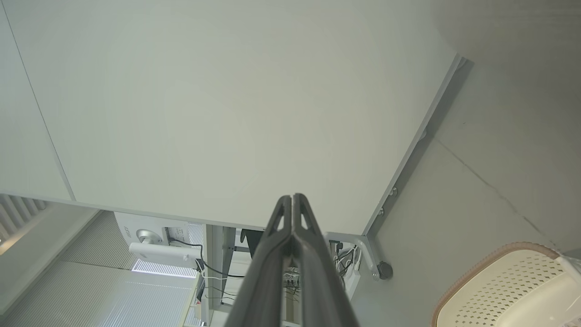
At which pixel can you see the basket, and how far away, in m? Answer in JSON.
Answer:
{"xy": [513, 290], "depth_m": 0.397}

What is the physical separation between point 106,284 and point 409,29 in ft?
11.782

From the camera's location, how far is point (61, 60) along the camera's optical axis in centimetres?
57.2

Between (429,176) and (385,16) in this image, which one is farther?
(429,176)

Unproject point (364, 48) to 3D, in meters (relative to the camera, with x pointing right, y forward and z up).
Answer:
(0.198, 0.593, 0.362)

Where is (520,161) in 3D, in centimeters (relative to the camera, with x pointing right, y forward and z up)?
(51.1, 47.4, 4.6)

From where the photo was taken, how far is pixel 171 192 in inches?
32.95

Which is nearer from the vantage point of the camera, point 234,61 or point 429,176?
point 234,61

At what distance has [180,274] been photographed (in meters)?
2.782

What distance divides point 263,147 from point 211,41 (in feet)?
1.077

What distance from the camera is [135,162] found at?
29.94 inches

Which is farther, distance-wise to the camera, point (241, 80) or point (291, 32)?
point (241, 80)

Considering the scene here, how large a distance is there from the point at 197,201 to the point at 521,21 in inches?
36.12

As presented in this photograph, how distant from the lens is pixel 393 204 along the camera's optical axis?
0.929 metres

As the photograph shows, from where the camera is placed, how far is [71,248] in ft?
8.790

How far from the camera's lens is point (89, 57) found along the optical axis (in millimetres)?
574

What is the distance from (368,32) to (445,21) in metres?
0.326

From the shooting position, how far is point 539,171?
43.3 centimetres
